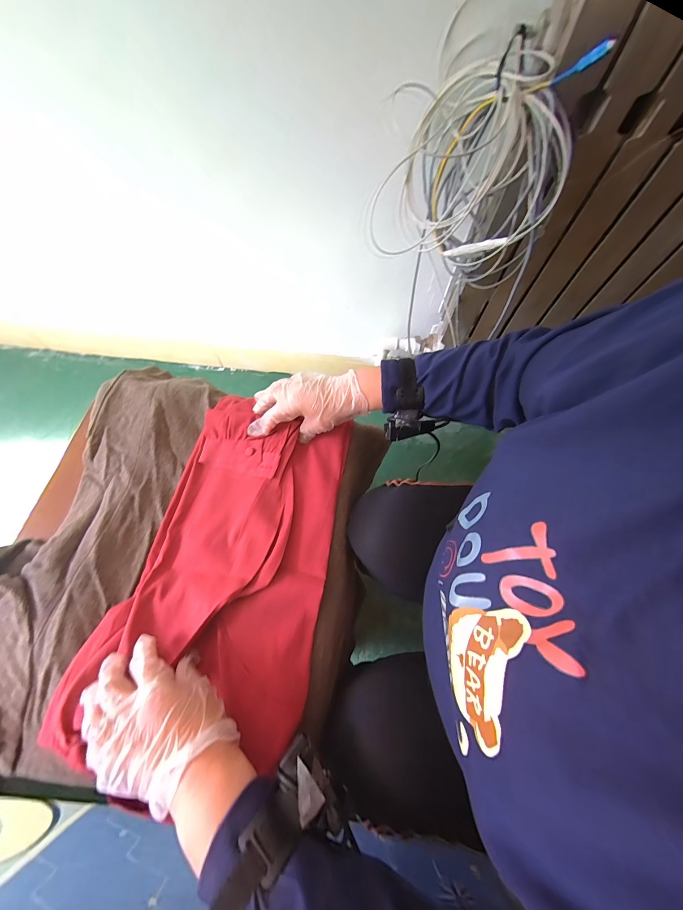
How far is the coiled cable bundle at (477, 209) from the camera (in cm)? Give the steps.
Endpoints: (523, 23), (406, 351)
Real span ≈ 51.4 cm
Apparent span = √((523 - 406)² + (351 - 23)²) = 348 px
Focal length ≈ 320 px
Depth = focal length · real span / apparent span = 320 · 51.4 / 348 = 47.3 cm
